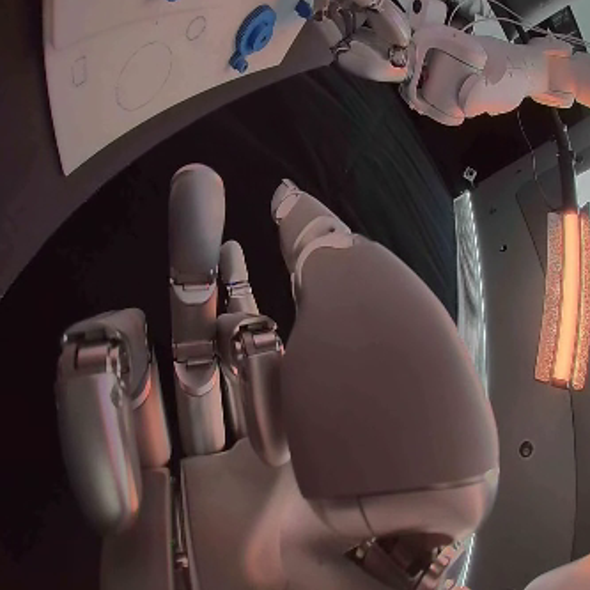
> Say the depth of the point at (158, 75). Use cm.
around 17.8 cm
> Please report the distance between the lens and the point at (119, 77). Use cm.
around 13.9 cm
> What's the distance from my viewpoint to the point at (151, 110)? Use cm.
around 20.9 cm
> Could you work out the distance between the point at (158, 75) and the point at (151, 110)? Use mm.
around 41 mm
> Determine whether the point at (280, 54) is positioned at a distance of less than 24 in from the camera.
yes
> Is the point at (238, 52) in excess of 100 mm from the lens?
yes
